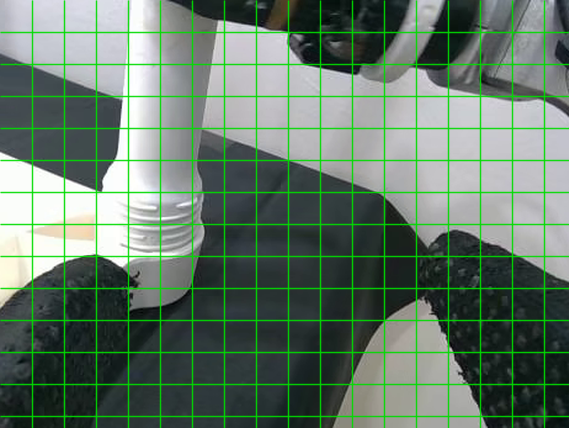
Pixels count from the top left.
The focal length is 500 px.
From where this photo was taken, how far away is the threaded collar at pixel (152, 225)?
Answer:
Around 11.8 inches.
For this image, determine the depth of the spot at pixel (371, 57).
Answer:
8.2 inches.
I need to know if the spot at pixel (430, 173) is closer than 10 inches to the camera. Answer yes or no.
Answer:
No.
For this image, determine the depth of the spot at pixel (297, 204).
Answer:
That's 18.9 inches.
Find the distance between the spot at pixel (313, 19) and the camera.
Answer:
It's about 8.0 inches away.
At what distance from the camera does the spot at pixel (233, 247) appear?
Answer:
Somewhere near 15.5 inches.
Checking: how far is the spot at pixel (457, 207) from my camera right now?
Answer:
Close to 18.9 inches.
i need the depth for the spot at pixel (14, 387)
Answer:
Close to 2.3 inches.
